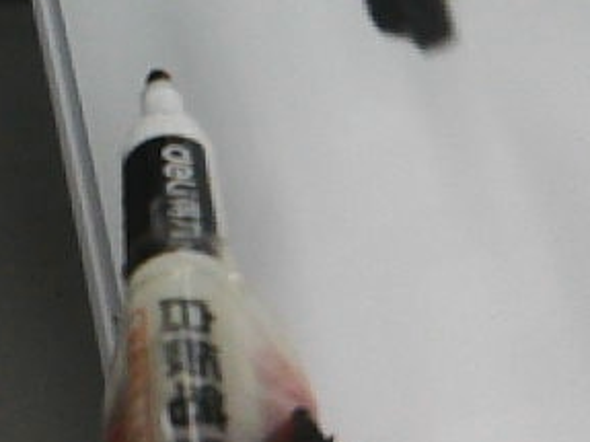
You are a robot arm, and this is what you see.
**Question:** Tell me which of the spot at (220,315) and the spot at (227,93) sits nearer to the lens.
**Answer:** It looks like the spot at (220,315) is nearer.

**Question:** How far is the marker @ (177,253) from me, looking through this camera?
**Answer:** 13.9 centimetres from the camera.

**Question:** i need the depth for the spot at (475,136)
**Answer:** I'd estimate 36.6 centimetres.

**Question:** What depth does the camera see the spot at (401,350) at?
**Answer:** The spot at (401,350) sits about 36.8 centimetres away.

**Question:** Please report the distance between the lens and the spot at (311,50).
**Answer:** That's 40.1 centimetres.

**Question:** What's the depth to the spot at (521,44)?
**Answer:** Roughly 36.0 centimetres.

